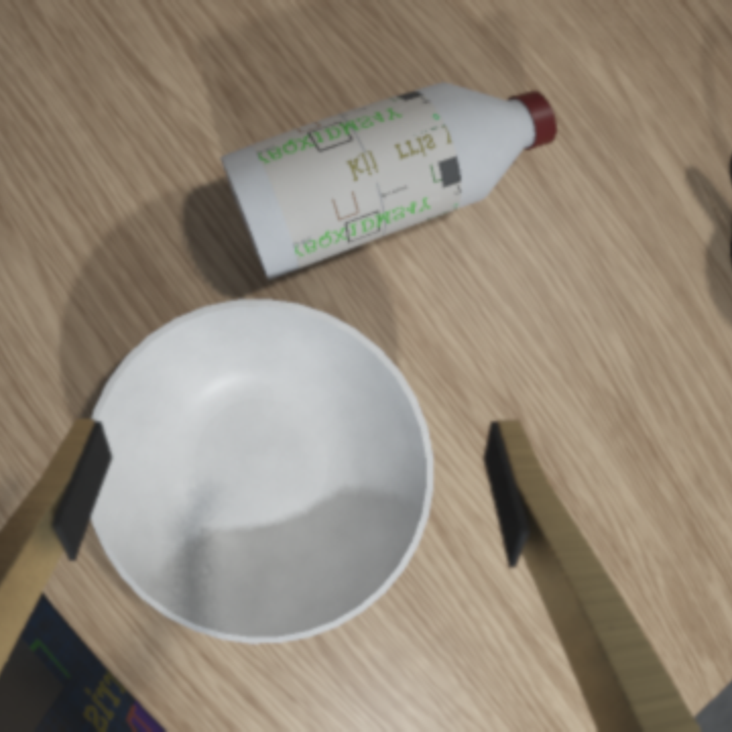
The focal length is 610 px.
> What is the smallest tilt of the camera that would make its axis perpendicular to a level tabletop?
~8 deg
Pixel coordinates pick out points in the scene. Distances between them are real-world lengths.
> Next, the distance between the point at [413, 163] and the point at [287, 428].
~143 millimetres
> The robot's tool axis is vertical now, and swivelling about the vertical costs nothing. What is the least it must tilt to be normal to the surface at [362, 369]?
~58 deg
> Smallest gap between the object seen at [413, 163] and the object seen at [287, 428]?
~13 millimetres
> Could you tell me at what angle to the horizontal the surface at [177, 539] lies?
~44 deg
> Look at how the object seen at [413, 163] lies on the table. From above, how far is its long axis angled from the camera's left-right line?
~22 deg
